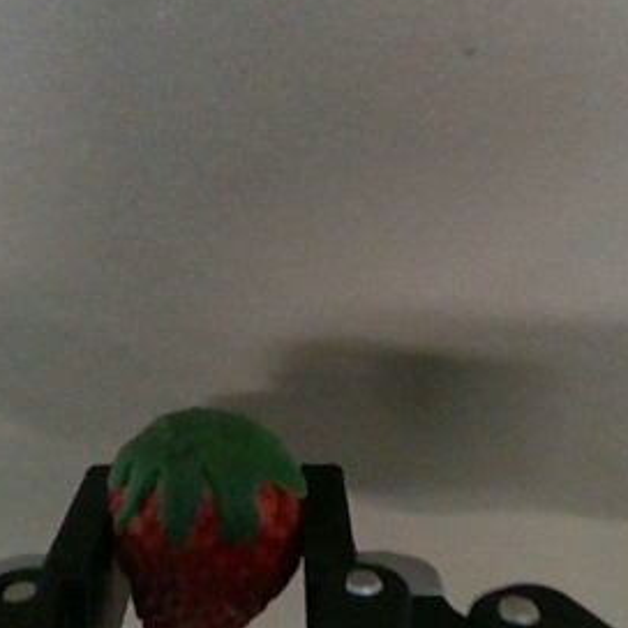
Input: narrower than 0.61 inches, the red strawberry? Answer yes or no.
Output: no
